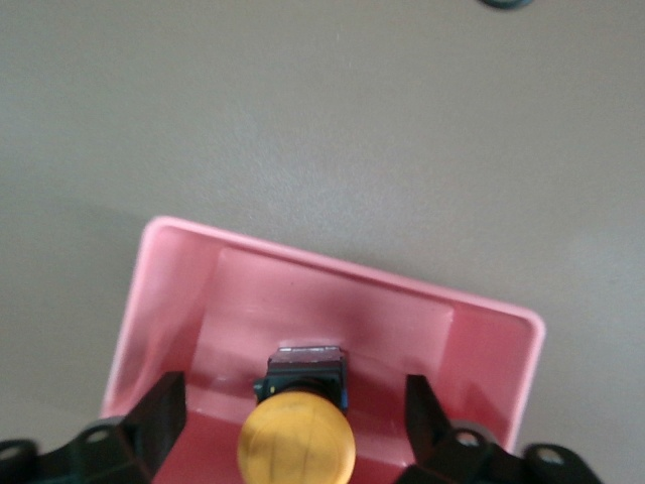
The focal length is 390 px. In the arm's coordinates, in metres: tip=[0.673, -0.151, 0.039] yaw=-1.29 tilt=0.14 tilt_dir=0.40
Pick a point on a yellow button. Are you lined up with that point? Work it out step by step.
Yellow button: at (296, 440)
Spot straight below the gripper: (299, 385)
Error right in the image ≈ 0.002 m
Error up in the image ≈ -0.005 m
Image right, in the arm's axes = (cos(yaw), sin(yaw)) = (cos(-1.29), sin(-1.29)) = (0.277, -0.961)
Image up, in the arm's axes = (-sin(yaw), cos(yaw)) = (0.961, 0.277)
Move = error right × image right + error up × image up = 0.002 × (0.277, -0.961) + (-0.005) × (0.961, 0.277) = (-0.004, -0.003) m
Target = tip + move = (0.673, -0.151) + (-0.004, -0.003) = (0.669, -0.154) m
Length of the move = √((-0.004)² + (-0.003)²) = 0.005 m
Lined up (within 0.02 m)? 0.005 < 0.02, so yes
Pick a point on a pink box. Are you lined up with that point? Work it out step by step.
Pink box: at (504, 333)
Spot straight below the gripper: (299, 385)
Error right in the image ≈ 0.086 m
Error up in the image ≈ 0.021 m
Image right, in the arm's axes = (cos(yaw), sin(yaw)) = (cos(-1.29), sin(-1.29)) = (0.277, -0.961)
Image up, in the arm's axes = (-sin(yaw), cos(yaw)) = (0.961, 0.277)
Move = error right × image right + error up × image up = 0.086 × (0.277, -0.961) + 0.021 × (0.961, 0.277) = (0.044, -0.077) m
Target = tip + move = (0.673, -0.151) + (0.044, -0.077) = (0.717, -0.228) m
Length of the move = √(0.044² + (-0.077)²) = 0.089 m
Lined up (within 0.02 m)? 0.089 ≥ 0.02, so no
